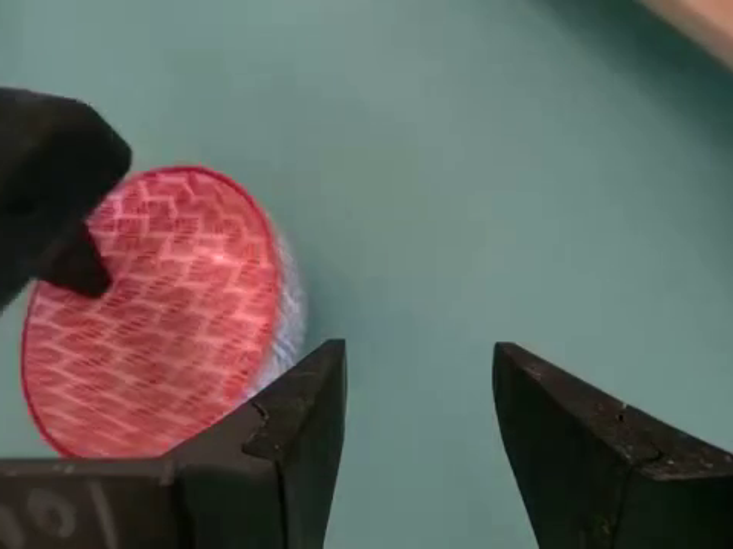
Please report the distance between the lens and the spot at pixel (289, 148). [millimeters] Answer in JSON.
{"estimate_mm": 275}
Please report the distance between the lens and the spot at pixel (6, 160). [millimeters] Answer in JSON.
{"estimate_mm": 110}
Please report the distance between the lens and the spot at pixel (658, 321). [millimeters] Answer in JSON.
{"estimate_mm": 204}
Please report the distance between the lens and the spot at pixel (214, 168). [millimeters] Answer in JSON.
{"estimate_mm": 282}
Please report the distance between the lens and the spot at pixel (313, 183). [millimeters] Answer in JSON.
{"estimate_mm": 264}
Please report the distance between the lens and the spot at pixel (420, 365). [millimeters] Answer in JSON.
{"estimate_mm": 221}
